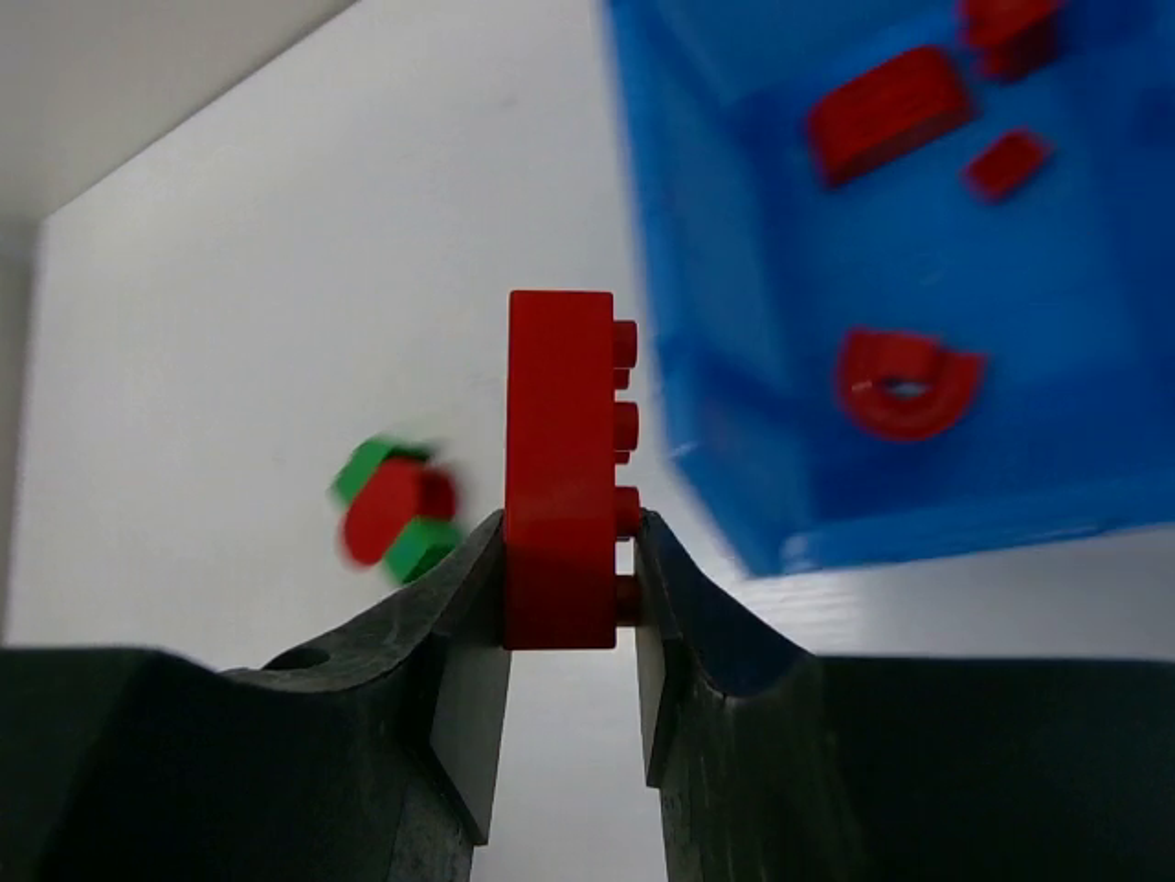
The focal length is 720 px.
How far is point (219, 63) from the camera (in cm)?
55.8
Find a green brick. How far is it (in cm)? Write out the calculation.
Position in the image: (426, 541)
Edges: (392, 575), (446, 521)
Size in the image = √((446 - 392)² + (575 - 521)²) = 76 px
Actual size ≈ 3.7 cm
Depth = focal length · actual size / size in the image = 720 · 3.7 / 76 = 35.1 cm
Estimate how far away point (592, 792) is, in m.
0.325
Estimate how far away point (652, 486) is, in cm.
33.4
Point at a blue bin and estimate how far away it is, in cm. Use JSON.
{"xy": [1051, 280], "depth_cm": 26.4}
